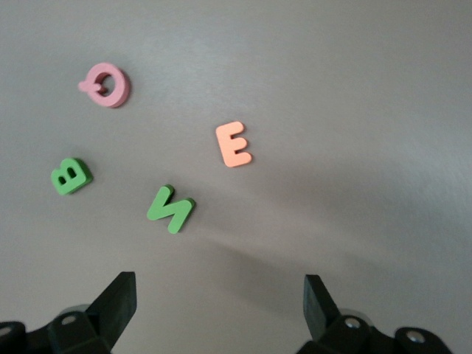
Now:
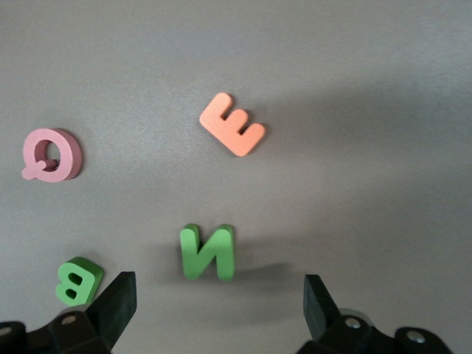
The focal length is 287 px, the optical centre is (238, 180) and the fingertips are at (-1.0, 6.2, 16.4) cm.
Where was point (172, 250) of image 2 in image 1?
[148, 194]
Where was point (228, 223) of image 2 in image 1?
[194, 199]
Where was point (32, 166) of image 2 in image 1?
[89, 83]
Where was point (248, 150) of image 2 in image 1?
[233, 165]
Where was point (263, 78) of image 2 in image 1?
[271, 127]
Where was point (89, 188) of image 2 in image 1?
[118, 121]
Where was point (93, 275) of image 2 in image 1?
[85, 177]
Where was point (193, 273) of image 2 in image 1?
[153, 216]
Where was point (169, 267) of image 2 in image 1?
[139, 203]
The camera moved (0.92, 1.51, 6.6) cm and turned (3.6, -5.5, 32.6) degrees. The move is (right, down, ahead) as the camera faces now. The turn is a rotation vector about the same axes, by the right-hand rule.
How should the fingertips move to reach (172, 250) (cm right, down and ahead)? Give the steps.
In image 1: (148, 194)
Lens distortion: small
Without the rotation = (148, 194) rotated by (-3.6, 5.5, -32.6) degrees = (202, 249)
Parallax in x = 202 - 172 = 30 px
Pixels from centre = 202 - 238 = -36 px
Depth = (focal length * move right - pixels from centre * move ahead) / parallax = (287 * 0.92 - (-36) * 6.6) / 30 = (264.04 - (-237.6)) / 30 = 501.64 / 30 = 16.7 cm
Right of the camera = (x - centre x) * depth / focal length = (172 - 238) * 16.7 / 287 = -3.8 cm
Down from the camera = (y - centre y) * depth / focal length = (250 - 180) * 16.7 / 287 = 4.1 cm
From the fingertips = (right, down, depth) - fingertips = (-3.8, 4.1, 16.7) - (-1.0, 6.2, 16.4) = (-2.8, -2.1, 0.3) cm
Would closing now pinch that exact spot? no
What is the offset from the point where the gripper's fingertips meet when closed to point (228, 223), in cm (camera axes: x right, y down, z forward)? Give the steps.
In image 1: (194, 199)
Lens distortion: small
Without the rotation = (194, 199) rotated by (-3.6, 5.5, -32.6) degrees = (242, 229)
Parallax in x = 242 - 228 = 14 px
Pixels from centre = 242 - 238 = 4 px
Depth = (focal length * move right - pixels from centre * move ahead) / parallax = (287 * 0.92 - 4 * 6.6) / 14 = (264.04 - 26.4) / 14 = 237.64 / 14 = 17.0 cm
Right of the camera = (x - centre x) * depth / focal length = (228 - 238) * 17.0 / 287 = -0.6 cm
Down from the camera = (y - centre y) * depth / focal length = (223 - 180) * 17.0 / 287 = 2.5 cm
From the fingertips = (right, down, depth) - fingertips = (-0.6, 2.5, 17.0) - (-1.0, 6.2, 16.4) = (0.4, -3.7, 0.6) cm
Would closing now pinch that exact spot? no
